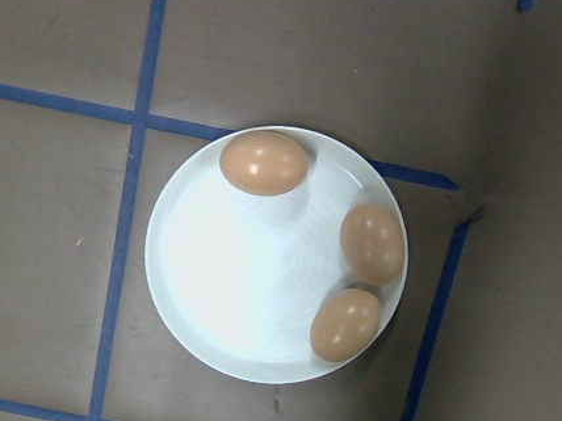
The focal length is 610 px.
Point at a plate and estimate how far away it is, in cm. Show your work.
Pixel: (243, 266)
Edge pixels: (209, 365), (327, 137)
Span in pixels = sqrt((327 - 209)^2 + (365 - 137)^2) = 257 px
True span ≈ 18.6 cm
Depth = focal length * true span / span in pixels = 610 * 18.6 / 257 = 44.1 cm
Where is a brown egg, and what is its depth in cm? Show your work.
Pixel: (263, 161)
Edge pixels: (219, 162), (307, 162)
Span in pixels = 307 - 219 = 88 px
True span ≈ 5.7 cm
Depth = focal length * true span / span in pixels = 610 * 5.7 / 88 = 39.5 cm
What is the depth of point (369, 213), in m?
0.416
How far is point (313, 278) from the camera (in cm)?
43.8
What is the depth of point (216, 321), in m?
0.449
